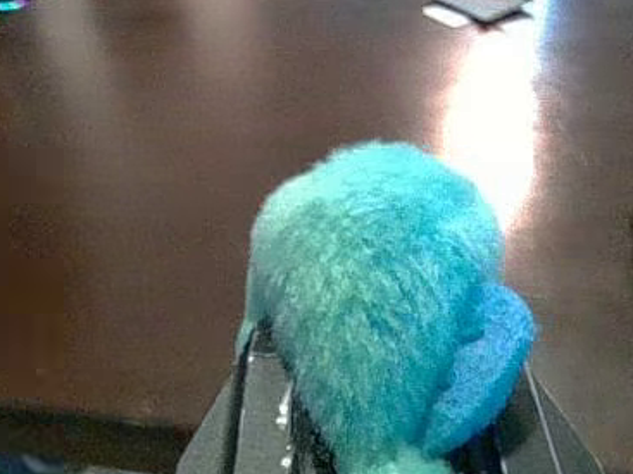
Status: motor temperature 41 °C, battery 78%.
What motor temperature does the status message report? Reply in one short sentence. The motor temperature is 41 °C.
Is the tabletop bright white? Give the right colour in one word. Brown
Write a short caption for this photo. Fuzzy plush held above a table
Who is nearer to the camera, the fluffy turquoise pompom at 380,283 or the surface at 52,37? the fluffy turquoise pompom at 380,283
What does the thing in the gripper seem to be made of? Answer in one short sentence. It seems to be made of soft, furry plush fabric.
